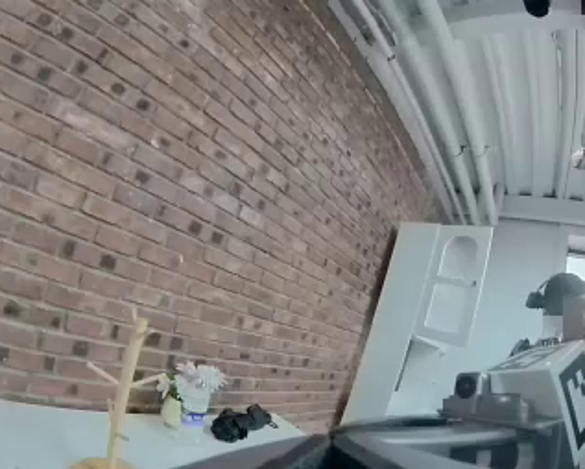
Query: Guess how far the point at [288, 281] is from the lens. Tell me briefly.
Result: About 3.7 feet from the camera.
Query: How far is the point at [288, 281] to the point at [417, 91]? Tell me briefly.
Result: approx 4.4 feet
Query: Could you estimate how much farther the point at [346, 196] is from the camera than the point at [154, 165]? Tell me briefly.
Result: Something like 2.0 feet.
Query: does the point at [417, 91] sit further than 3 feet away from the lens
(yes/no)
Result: Yes
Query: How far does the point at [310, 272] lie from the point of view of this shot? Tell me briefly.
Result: About 4.0 feet from the camera.
